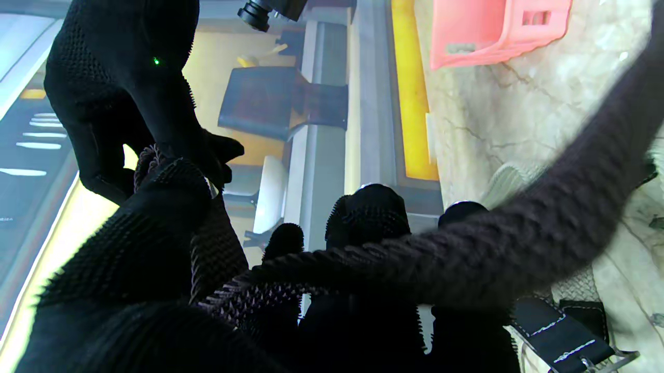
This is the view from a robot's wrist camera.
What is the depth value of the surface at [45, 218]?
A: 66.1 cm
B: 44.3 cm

B: 44.3 cm

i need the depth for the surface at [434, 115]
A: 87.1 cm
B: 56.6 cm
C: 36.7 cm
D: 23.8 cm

B: 56.6 cm

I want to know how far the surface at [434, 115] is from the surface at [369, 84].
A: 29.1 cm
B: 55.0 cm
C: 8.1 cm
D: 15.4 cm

D: 15.4 cm

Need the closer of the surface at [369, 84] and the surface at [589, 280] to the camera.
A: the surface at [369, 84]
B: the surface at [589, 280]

B: the surface at [589, 280]

